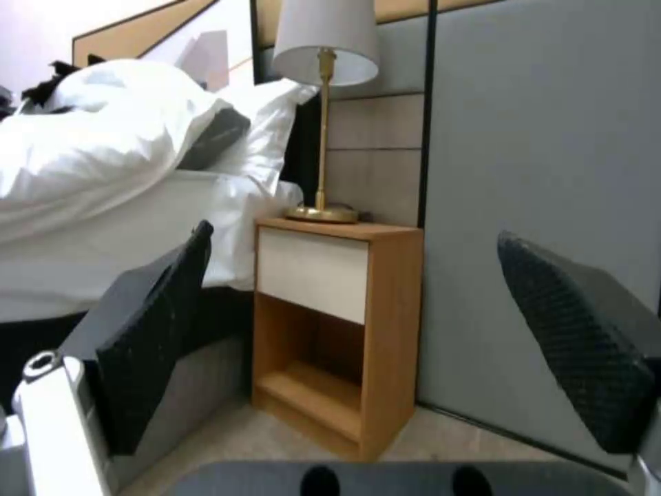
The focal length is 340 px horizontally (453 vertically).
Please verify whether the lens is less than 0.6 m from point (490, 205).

no

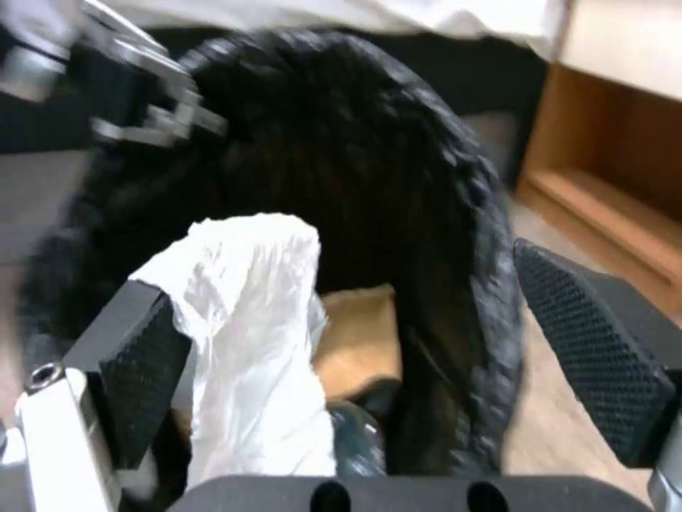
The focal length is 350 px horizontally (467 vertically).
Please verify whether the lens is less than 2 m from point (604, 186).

yes

